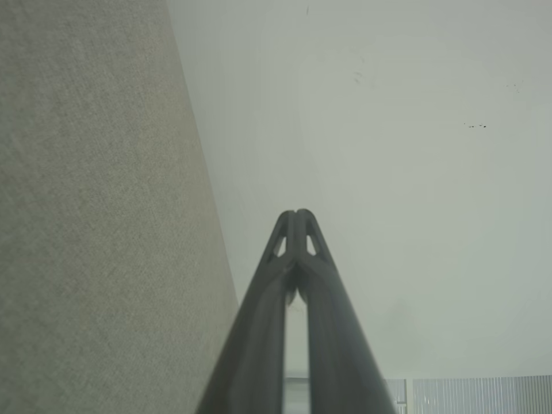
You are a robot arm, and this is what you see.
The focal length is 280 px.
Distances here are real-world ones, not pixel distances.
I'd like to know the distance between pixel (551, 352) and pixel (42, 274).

Roughly 1.368 metres.

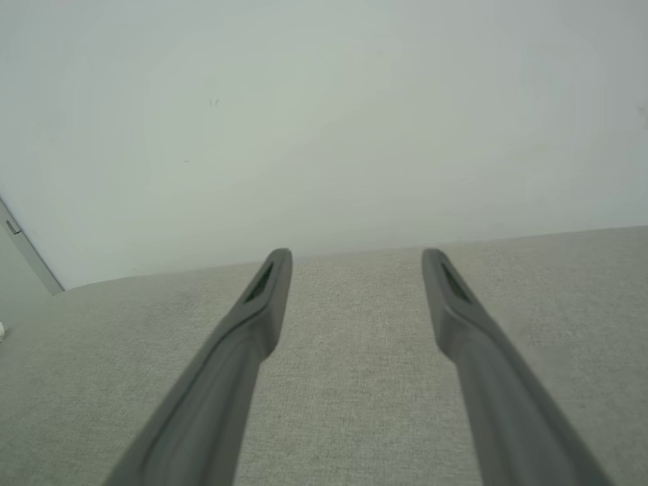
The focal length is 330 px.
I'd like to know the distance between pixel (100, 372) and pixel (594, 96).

Roughly 0.766 metres.

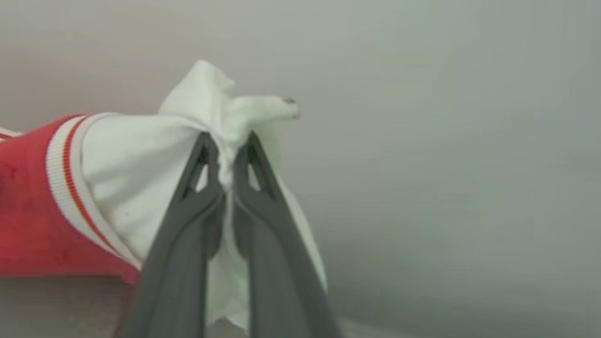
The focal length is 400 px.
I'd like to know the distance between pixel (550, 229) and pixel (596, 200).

Roughly 0.045 metres.

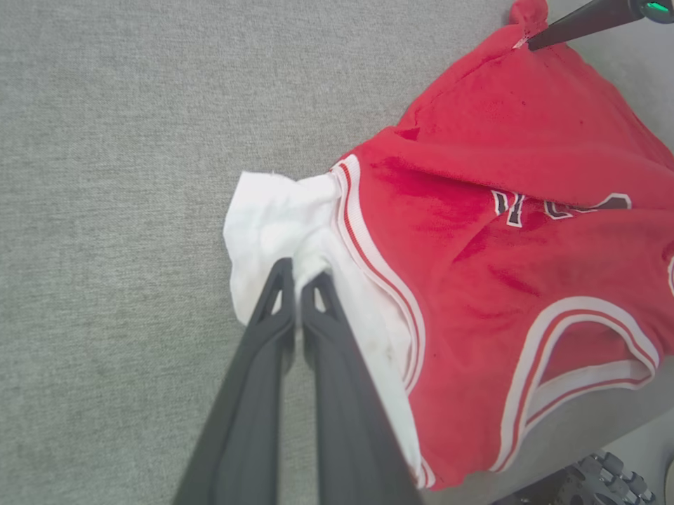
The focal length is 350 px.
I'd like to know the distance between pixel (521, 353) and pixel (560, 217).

Roughly 0.102 metres.

